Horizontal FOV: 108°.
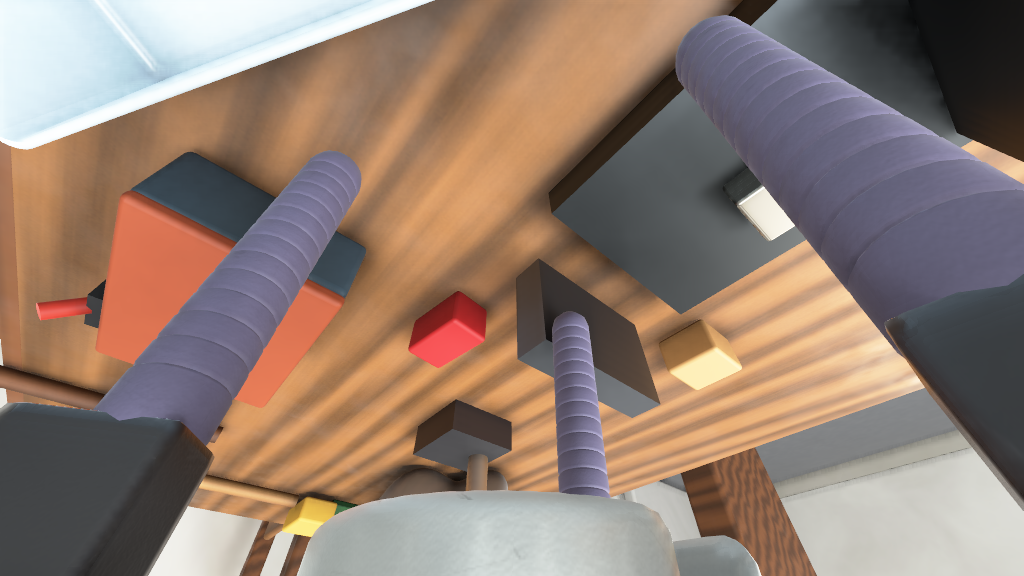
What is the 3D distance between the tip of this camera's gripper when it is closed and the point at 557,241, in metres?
0.102

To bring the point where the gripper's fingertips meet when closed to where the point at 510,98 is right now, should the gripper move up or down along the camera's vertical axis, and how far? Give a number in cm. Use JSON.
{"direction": "up", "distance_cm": 5.9}

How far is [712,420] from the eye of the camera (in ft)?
1.291

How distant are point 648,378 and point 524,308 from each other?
88 millimetres

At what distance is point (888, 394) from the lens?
36.1cm

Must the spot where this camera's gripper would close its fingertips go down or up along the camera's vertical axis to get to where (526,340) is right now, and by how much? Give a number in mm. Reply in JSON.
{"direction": "down", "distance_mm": 57}

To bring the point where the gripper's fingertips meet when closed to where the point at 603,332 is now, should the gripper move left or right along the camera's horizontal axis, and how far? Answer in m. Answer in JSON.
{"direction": "right", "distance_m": 0.046}

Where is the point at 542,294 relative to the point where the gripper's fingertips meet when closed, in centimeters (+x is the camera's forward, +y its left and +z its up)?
(5.9, -0.9, -3.4)

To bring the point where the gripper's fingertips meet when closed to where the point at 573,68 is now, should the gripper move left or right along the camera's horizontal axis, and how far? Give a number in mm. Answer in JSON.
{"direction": "right", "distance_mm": 21}

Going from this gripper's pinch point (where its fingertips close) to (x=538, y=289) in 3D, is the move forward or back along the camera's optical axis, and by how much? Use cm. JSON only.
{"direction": "forward", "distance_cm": 6.3}

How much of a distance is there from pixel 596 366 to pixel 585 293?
0.184 ft

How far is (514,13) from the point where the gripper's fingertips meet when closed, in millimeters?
86

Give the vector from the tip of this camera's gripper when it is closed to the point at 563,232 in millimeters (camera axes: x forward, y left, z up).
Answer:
(95, -25, 3)

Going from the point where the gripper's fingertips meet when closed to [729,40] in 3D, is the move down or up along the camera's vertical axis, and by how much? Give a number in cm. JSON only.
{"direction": "up", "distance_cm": 2.0}

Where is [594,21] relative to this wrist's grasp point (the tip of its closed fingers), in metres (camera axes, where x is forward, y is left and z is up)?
(0.022, -0.028, 0.081)

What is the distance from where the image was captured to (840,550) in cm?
215.6

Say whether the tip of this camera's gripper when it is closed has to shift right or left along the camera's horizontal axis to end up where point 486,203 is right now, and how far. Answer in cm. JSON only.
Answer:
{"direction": "left", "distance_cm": 2.1}

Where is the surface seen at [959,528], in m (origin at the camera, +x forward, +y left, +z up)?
(1.878, -2.227, -1.197)

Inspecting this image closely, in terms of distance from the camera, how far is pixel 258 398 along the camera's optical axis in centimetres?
26.2

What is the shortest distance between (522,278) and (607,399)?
0.272 feet
